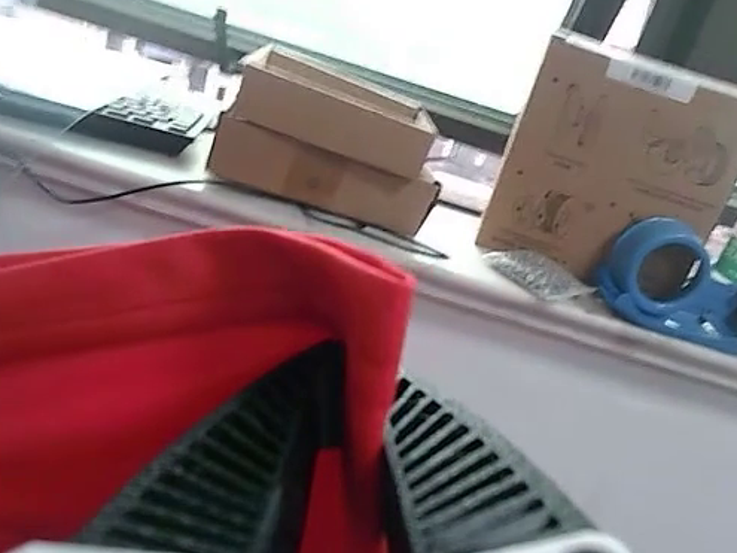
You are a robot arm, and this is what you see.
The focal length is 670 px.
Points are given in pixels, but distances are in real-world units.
> Give an estimate of the distance between the spot at pixel (355,225) and the spot at pixel (569,361). Tell me briefly.
Roughly 22.0 centimeters.
> I want to know how far the spot at pixel (539,228) is from the camera. Tell me briefly.
The depth is 57.4 centimeters.
> Depth estimate for the spot at pixel (355,225), please. Tell me briefly.
Approximately 55.0 centimeters.
> what is distance between the spot at pixel (402,143) and the spot at pixel (715,298)
Tell me briefly.
Roughly 28.8 centimeters in a straight line.
> Does the spot at pixel (715,298) lie beyond 20 centimeters of the camera?
Yes
> Compare the depth of the spot at pixel (569,361) and the spot at pixel (286,5); which is closer to the camera? Tell me briefly.
The closer one is the spot at pixel (569,361).
> The spot at pixel (402,143) closer than 100 centimeters to the lens?
Yes
> Estimate depth: the spot at pixel (548,111). Tell me briefly.
Maybe 53.0 centimeters.
